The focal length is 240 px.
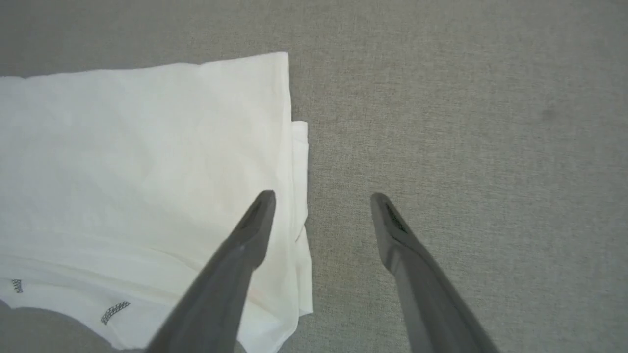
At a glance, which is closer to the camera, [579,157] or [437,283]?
[437,283]

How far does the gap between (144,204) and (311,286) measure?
135mm

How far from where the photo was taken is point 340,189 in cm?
16.3

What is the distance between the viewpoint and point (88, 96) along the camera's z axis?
0.209 meters

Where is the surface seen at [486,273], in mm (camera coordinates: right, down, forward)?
(105, 59, 145)

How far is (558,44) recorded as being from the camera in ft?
0.570

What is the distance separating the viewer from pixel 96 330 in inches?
6.63

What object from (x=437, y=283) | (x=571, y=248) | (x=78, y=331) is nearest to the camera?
(x=437, y=283)

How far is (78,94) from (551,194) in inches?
15.03

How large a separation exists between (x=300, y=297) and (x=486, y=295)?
11.4 cm

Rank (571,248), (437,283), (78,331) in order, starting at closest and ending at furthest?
(437,283)
(571,248)
(78,331)

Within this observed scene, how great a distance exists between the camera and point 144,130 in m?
0.189

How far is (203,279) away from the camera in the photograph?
0.063 m

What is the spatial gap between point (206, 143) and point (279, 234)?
0.088m

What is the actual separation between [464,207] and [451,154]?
35 mm

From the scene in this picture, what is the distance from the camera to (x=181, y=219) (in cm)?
17.1

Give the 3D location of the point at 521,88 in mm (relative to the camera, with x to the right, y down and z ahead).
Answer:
(145, -62, 164)

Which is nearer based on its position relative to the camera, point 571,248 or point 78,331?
point 571,248

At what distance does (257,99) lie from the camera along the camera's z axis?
0.182 metres

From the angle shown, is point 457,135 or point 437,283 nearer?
point 437,283

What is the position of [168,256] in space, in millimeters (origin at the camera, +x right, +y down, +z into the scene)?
(-104, 56, 169)

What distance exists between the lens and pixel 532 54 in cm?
17.0

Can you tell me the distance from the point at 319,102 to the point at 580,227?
18.9 centimetres
